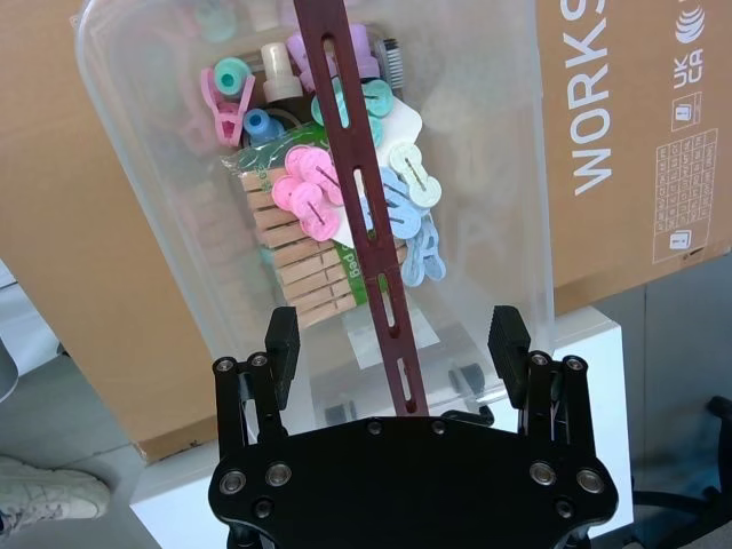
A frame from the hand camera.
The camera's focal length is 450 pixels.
Of the spot at pixel (478, 522) and the spot at pixel (615, 429), the shallower in depth is the spot at pixel (478, 522).
The distance from the spot at pixel (700, 333) to the spot at pixel (546, 388) is one thousand three hundred seventeen millimetres.
Between the spot at pixel (637, 453) and the spot at pixel (79, 188), the one more in the foreground is the spot at pixel (79, 188).
Comparing how far the spot at pixel (294, 519) and the spot at pixel (546, 388) are from the camera, the farther is the spot at pixel (546, 388).
